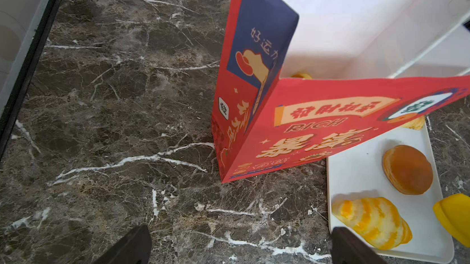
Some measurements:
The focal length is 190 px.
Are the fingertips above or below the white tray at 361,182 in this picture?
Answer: below
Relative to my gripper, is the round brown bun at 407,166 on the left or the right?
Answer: right
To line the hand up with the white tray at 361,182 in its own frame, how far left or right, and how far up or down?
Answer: right by 253 millimetres, down by 185 millimetres
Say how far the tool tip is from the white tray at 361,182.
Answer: 395 millimetres
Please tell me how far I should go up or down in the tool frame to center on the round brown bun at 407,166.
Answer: down by 148 millimetres
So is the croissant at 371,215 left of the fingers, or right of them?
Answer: right
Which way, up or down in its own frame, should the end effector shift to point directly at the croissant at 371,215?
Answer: down
